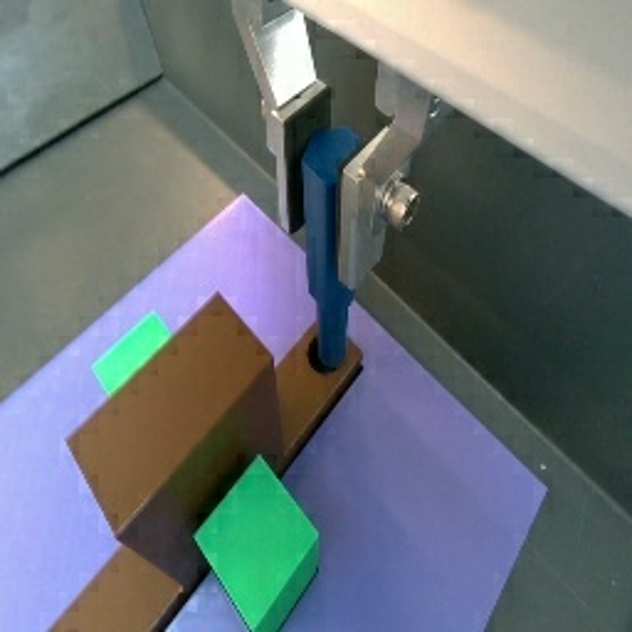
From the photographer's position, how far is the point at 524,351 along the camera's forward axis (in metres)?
0.25

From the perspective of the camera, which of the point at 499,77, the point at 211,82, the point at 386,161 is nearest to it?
the point at 499,77

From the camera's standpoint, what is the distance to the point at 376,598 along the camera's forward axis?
16.7 cm

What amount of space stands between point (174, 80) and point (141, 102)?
4.0 centimetres

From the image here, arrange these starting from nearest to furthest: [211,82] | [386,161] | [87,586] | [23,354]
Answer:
[386,161]
[87,586]
[23,354]
[211,82]

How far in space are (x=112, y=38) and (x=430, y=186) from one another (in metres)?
0.37

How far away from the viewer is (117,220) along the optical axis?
0.34 m

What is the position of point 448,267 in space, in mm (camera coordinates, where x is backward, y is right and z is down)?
(-269, 97, -25)

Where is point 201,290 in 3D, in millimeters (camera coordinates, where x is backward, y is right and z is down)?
(-241, -67, -12)

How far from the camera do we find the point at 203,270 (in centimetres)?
24.8

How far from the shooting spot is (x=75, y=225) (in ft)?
1.11

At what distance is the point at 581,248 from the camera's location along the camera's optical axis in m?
0.21

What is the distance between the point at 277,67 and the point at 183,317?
0.465 ft

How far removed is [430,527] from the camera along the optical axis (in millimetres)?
180

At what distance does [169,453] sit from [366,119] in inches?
8.92

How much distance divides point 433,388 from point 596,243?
0.10 m

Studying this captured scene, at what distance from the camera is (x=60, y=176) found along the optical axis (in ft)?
1.20

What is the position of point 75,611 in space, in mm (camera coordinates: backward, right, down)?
(-157, -96, 91)

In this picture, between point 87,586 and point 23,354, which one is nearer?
point 87,586

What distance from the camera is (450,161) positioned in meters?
0.24

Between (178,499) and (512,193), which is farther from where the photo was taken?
(512,193)

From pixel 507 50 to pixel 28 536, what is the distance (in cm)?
22.8

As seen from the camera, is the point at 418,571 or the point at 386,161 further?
the point at 418,571
